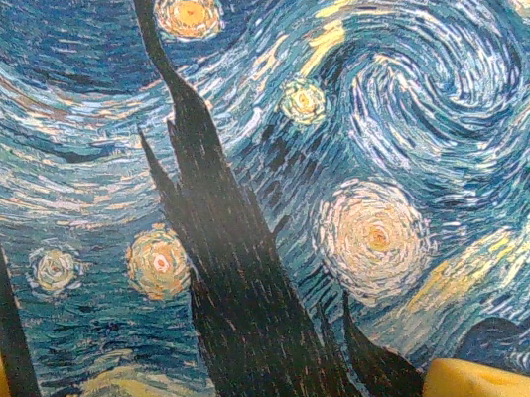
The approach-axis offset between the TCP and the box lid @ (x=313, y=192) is 21 mm.
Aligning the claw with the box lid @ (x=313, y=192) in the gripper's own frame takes 20 mm right and 39 mm up.
